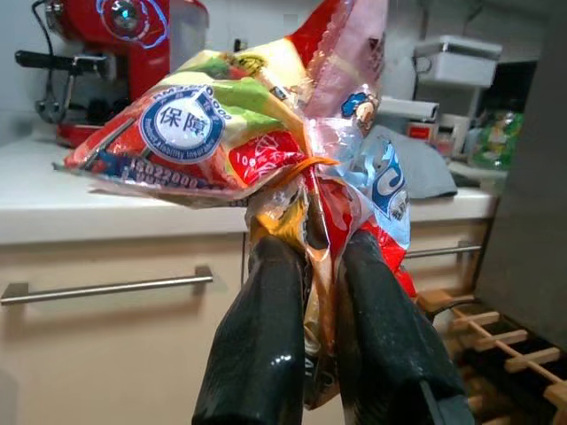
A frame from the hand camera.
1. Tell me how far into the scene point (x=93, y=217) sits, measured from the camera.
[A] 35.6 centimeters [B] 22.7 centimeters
[A]
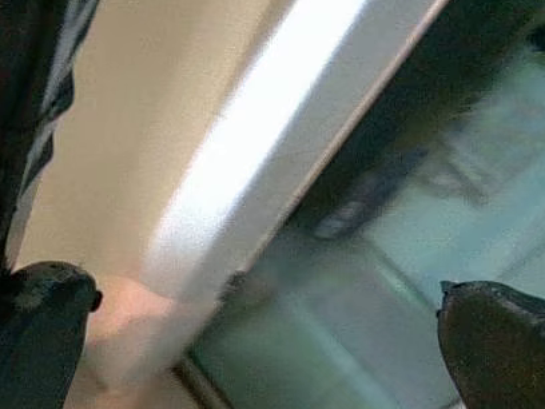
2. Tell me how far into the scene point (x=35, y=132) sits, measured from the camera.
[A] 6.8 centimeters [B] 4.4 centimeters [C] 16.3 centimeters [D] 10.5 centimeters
[A]
